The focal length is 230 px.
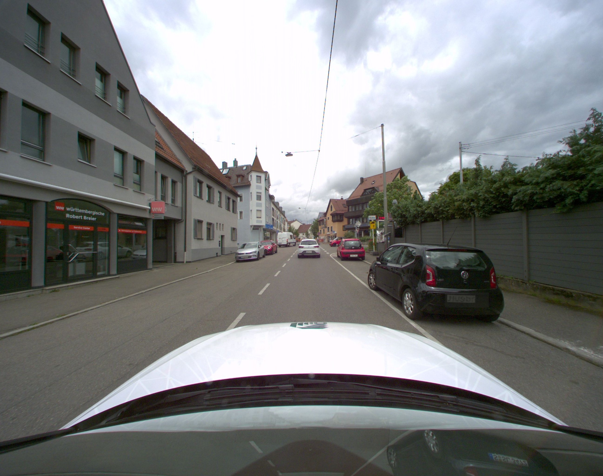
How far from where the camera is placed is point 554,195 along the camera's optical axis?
507 cm

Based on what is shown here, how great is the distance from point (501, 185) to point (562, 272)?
8.81 feet

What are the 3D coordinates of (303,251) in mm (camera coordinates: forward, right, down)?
(16453, -166, 1040)

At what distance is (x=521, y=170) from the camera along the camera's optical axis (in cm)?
642

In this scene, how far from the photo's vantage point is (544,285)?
536 cm

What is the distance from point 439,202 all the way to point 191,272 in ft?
40.3

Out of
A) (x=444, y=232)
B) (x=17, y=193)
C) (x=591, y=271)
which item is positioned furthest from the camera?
(x=444, y=232)

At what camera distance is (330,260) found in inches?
600

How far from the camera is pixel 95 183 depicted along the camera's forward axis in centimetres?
890

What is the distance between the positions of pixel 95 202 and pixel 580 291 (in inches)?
584

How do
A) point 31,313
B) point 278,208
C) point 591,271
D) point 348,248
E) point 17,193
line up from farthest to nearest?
1. point 278,208
2. point 348,248
3. point 17,193
4. point 31,313
5. point 591,271

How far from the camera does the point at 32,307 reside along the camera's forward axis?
5596 millimetres

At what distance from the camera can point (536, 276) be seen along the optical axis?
562 centimetres

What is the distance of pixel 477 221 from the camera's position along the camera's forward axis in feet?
24.5

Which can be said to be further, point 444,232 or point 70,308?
point 444,232

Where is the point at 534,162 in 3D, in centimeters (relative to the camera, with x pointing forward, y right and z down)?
(547, 556, -177)

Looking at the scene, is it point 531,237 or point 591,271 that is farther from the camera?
point 531,237

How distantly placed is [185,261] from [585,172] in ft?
60.1

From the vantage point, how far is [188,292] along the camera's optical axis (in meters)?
6.81

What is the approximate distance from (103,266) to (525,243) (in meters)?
15.1

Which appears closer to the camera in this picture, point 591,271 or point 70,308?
point 591,271

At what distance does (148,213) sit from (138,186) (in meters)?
1.40

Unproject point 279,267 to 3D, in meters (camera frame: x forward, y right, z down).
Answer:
(11.91, -1.38, 1.61)
